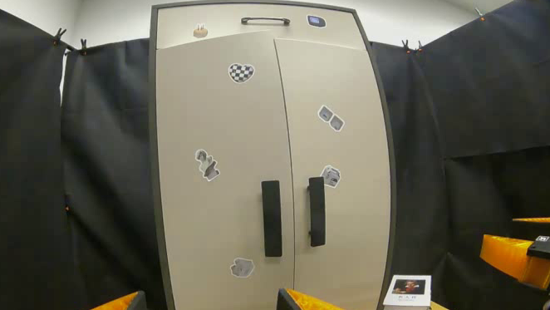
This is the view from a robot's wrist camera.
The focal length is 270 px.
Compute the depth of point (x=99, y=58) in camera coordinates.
Approx. 104.8 centimetres
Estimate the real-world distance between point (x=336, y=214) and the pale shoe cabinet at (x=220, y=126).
Approx. 29.9 centimetres
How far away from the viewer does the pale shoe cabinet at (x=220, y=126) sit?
Approx. 49.0 centimetres
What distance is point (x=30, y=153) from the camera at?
Approx. 69.9 centimetres
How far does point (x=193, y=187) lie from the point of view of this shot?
Approx. 46.9 centimetres
